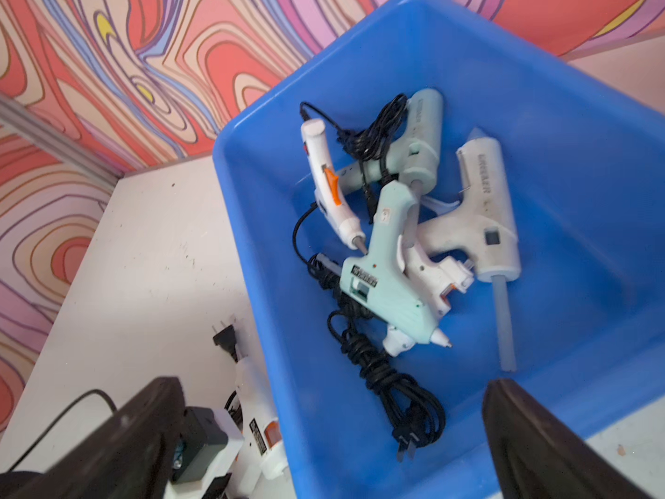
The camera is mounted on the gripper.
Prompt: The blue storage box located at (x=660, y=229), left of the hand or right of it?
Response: right

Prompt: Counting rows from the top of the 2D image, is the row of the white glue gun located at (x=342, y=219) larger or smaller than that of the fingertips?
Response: smaller

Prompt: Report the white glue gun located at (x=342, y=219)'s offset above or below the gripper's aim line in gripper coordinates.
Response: 6 cm down

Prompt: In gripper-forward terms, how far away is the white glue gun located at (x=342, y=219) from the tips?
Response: roughly 24 cm

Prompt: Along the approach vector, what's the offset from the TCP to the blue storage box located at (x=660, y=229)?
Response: roughly 13 cm

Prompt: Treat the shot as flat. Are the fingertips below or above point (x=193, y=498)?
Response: above

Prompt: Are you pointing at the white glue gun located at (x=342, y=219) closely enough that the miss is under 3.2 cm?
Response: no

